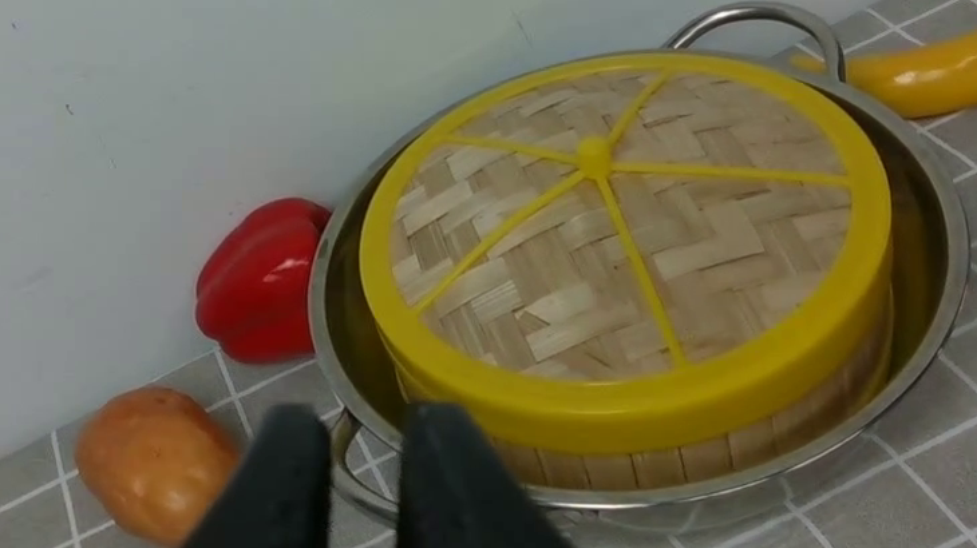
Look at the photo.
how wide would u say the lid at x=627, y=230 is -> 20.9cm
